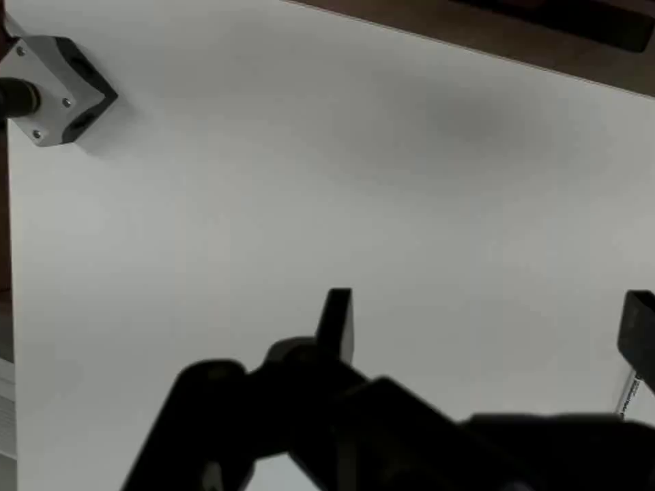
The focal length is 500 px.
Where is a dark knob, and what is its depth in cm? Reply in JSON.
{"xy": [3, 99], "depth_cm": 45.1}
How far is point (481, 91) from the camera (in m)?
0.48
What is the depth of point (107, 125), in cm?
53.3
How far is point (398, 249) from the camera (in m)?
0.54
